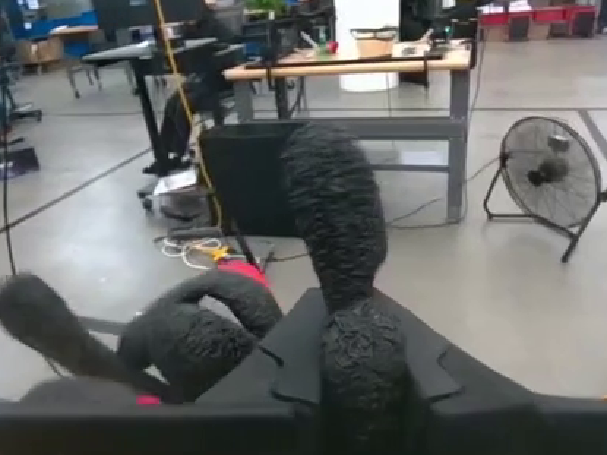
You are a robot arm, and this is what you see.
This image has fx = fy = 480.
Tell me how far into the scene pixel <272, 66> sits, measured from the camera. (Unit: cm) Looks like 243.7 centimeters.
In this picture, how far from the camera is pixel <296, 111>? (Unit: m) Around 3.211 meters.
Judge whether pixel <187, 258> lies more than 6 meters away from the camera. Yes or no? no
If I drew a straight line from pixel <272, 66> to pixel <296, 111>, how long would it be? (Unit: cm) The distance is about 78.3 centimeters.
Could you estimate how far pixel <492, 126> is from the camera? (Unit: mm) Around 3809 millimeters.
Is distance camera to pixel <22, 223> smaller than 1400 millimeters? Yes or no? no
